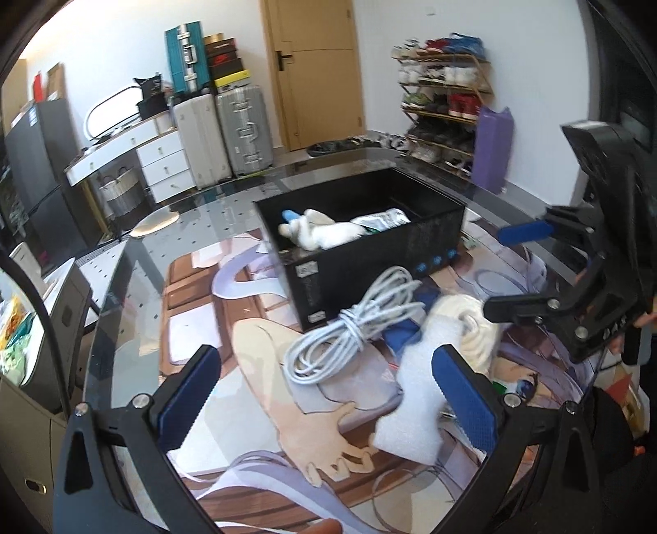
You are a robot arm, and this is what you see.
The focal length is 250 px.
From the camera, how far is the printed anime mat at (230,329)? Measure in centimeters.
21.9 cm, roughly.
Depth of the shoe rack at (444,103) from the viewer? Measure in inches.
49.7 in.
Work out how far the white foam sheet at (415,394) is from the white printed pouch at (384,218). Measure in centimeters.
19.1 cm
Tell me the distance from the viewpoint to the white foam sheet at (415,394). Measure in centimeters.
Estimated at 11.9 cm.
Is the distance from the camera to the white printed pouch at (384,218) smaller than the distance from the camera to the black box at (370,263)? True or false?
False.
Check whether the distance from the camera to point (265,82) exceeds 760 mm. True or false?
True.
